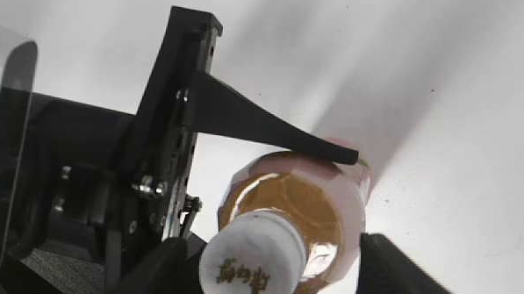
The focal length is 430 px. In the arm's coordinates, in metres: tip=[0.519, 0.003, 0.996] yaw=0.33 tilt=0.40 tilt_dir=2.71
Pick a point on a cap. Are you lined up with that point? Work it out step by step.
Cap: at (252, 264)
Spot straight below the gripper: (274, 266)
Offset right in the image ~ -0.006 m
Offset up in the image ~ 0.000 m
Image right, in the arm's axes = (cos(yaw), sin(yaw)) = (cos(0.33), sin(0.33)) = (0.946, 0.324)
Image up, in the arm's axes = (-sin(yaw), cos(yaw)) = (-0.324, 0.946)
Move = offset right * image right + offset up * image up = -0.006 * (0.946, 0.324) + 0.000 * (-0.324, 0.946) = (-0.006, -0.002) m
New position = tip + move = (0.519, 0.003) + (-0.006, -0.002) = (0.513, 0.001) m
Distance to move = sqrt((-0.006)**2 + (-0.002)**2) = 0.006 m
Lined up (within 0.02 m)? 0.006 < 0.02, so yes
